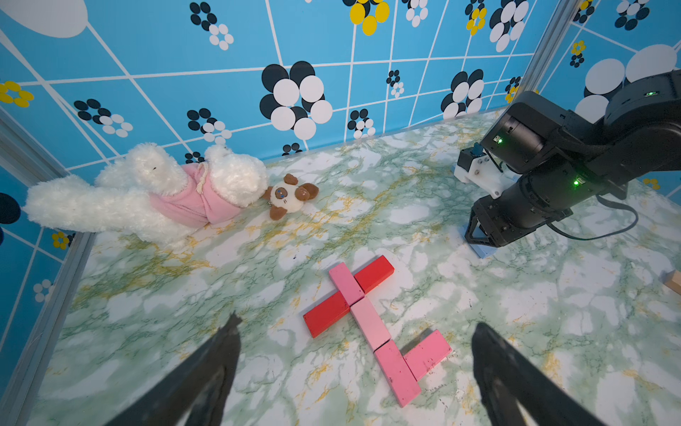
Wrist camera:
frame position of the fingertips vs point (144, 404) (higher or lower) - higher
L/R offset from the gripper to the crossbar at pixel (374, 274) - right by 1.5 inches
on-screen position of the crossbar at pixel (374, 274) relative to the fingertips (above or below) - above
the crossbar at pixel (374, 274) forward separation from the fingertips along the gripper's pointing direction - 8.9 inches
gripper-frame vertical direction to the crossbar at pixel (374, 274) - down
